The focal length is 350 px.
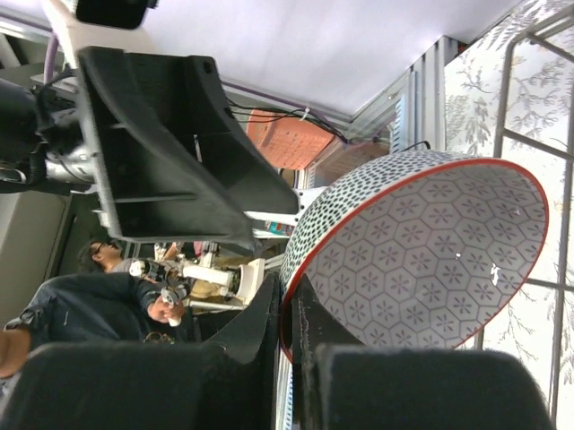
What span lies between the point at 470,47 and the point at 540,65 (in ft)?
0.432

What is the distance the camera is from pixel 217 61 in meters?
0.674

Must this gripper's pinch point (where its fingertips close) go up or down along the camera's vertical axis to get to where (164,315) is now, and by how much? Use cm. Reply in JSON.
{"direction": "down", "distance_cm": 31.8}

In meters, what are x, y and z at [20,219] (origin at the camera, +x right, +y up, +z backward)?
(-2.725, -0.007, -3.499)

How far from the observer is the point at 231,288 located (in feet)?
3.819

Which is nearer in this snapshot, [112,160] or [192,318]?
[112,160]

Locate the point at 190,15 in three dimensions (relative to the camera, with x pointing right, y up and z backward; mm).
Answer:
(-165, 338, -576)

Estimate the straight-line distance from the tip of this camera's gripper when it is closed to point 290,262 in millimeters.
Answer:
33

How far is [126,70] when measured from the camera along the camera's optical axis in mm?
190

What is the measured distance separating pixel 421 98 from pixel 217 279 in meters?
0.885

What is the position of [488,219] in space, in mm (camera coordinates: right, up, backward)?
(87, 0, -153)

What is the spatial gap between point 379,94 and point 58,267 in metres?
4.157

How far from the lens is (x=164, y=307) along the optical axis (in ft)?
3.929

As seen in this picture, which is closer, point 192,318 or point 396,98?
point 396,98

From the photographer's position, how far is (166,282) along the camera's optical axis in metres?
1.162

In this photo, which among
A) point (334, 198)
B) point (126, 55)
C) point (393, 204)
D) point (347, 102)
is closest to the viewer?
point (334, 198)

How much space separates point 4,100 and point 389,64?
58.3 cm

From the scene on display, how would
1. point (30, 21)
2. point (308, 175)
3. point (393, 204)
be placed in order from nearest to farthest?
point (393, 204)
point (30, 21)
point (308, 175)

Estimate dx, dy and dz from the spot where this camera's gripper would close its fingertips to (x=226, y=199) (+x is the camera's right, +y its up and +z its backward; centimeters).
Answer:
(-3.2, 2.9, -3.2)

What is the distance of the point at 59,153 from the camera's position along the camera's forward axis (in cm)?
24.8

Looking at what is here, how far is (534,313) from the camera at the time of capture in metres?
0.334

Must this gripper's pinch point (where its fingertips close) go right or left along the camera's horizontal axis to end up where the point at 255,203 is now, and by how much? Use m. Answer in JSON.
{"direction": "left", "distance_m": 0.022}

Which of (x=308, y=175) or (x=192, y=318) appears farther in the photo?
(x=192, y=318)

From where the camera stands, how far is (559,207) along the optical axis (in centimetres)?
33.2

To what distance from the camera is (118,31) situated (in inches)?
8.31

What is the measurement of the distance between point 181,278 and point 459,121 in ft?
3.355

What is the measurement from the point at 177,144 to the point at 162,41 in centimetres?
56.2
